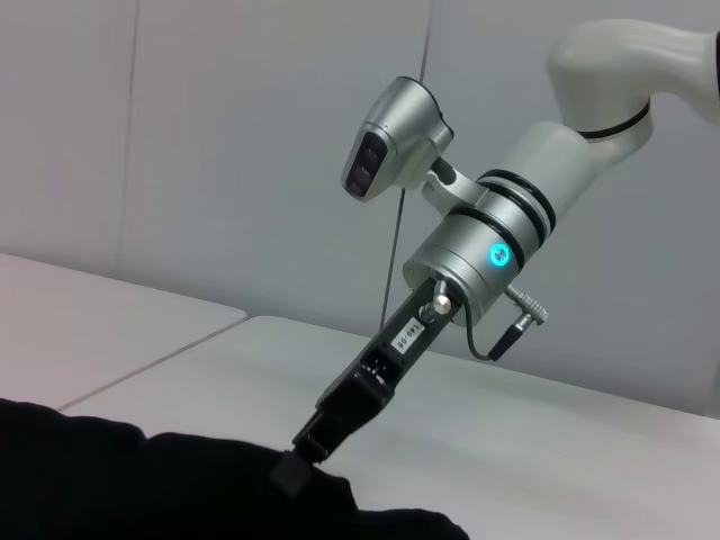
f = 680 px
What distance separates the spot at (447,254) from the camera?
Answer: ~431 millimeters
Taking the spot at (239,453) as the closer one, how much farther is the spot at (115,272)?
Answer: ~462 millimeters
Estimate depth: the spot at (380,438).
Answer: ~576 millimeters
